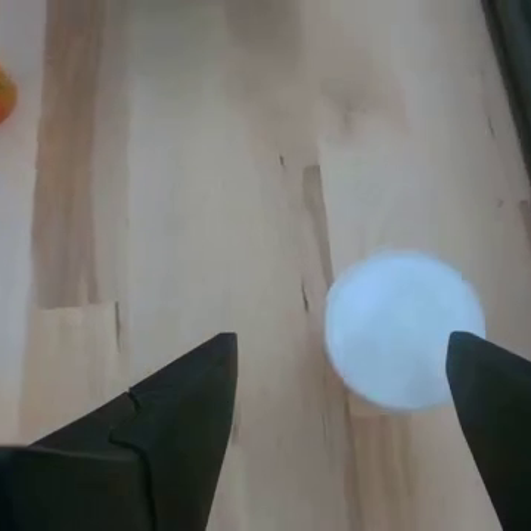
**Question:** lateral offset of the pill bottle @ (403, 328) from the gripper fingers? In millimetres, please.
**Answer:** 18mm to the right.

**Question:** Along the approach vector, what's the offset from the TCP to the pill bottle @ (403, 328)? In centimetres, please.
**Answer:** About 2.3cm.

